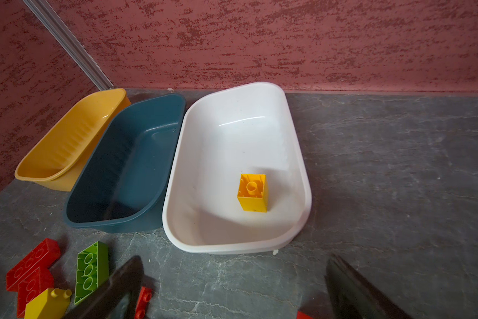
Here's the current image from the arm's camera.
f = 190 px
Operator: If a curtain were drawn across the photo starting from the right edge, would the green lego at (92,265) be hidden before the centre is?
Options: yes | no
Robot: no
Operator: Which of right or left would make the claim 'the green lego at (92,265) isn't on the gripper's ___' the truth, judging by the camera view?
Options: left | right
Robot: right
